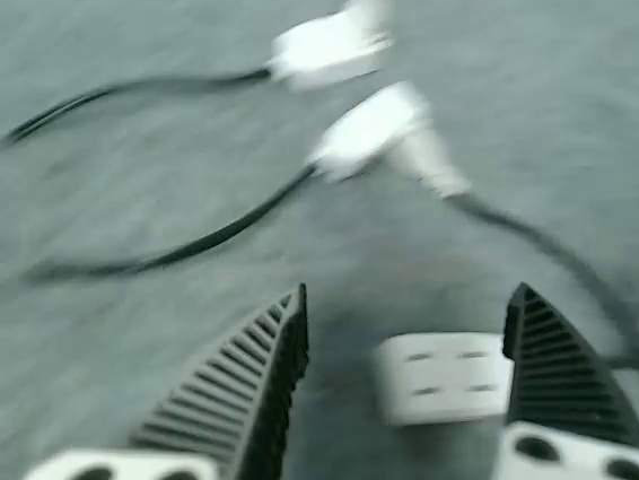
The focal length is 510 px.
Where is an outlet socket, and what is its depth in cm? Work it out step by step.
Position in the image: (440, 378)
Edge pixels: (442, 333), (446, 423)
Size in the image = √((446 − 442)² + (423 − 333)²) = 90 px
True size ≈ 3.1 cm
Depth = focal length × true size / size in the image = 510 × 3.1 / 90 = 17.6 cm
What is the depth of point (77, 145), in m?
0.216
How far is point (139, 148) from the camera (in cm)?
22.3
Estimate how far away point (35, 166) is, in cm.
20.6
